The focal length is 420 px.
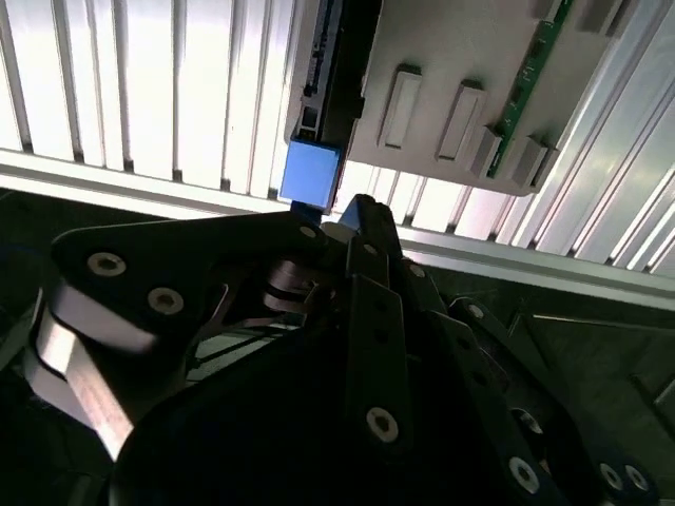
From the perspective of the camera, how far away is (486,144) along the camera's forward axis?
0.306 m

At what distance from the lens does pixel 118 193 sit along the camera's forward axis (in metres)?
0.354

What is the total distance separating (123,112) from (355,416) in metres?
0.332

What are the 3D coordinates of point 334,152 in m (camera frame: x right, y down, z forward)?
(-0.001, -0.040, 0.169)

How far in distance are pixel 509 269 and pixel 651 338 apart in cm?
141.7

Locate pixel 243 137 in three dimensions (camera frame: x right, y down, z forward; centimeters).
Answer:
(-7.4, -8.9, 32.8)

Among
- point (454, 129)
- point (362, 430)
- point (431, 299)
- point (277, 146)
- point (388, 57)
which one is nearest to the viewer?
point (362, 430)

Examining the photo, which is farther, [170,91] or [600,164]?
[600,164]

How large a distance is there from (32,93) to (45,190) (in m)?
0.081

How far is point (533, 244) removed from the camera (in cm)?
38.0

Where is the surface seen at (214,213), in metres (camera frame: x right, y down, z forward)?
(-0.106, -0.033, 0.364)

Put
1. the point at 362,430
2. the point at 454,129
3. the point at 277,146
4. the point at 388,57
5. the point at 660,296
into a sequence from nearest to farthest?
the point at 362,430 → the point at 388,57 → the point at 454,129 → the point at 277,146 → the point at 660,296

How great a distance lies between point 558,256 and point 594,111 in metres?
0.133

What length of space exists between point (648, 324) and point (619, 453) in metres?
1.642

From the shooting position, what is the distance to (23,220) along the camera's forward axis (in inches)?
51.72

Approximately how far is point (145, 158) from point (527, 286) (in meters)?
1.359

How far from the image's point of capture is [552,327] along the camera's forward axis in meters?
1.364

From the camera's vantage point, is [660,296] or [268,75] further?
[660,296]

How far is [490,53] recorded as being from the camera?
0.931 ft

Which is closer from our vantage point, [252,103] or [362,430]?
[362,430]

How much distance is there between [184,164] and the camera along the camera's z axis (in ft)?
1.125

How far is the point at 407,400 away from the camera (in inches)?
2.85

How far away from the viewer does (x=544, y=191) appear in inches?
13.70
